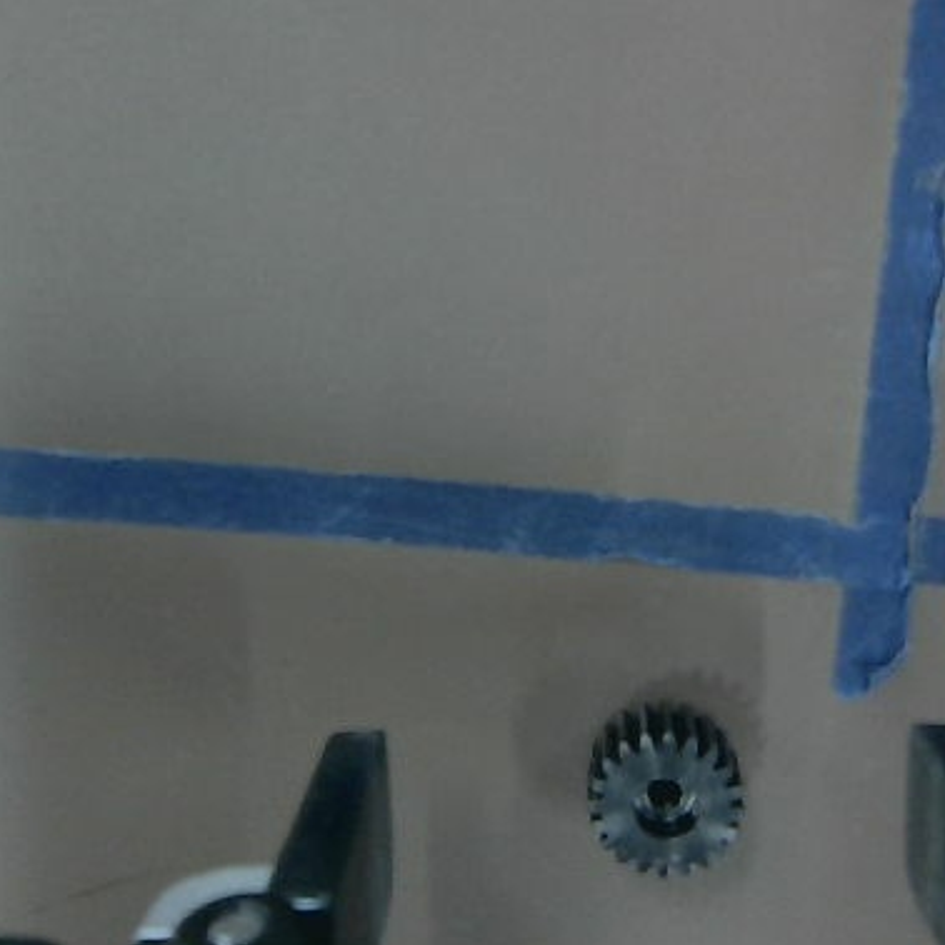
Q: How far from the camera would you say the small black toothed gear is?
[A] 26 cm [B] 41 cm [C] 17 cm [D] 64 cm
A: [C] 17 cm
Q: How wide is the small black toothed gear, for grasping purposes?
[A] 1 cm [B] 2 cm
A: [B] 2 cm
